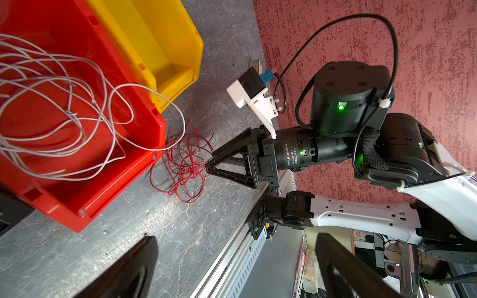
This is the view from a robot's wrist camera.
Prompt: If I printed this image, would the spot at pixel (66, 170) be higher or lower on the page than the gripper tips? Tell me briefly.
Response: In the image, the spot at pixel (66, 170) appears higher than the gripper tips.

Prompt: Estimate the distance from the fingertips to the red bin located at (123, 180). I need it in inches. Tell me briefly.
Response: The gap is 6.6 inches.

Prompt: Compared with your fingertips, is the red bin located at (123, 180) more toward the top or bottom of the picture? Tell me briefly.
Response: The red bin located at (123, 180) is nearer the top of the picture than the fingertips.

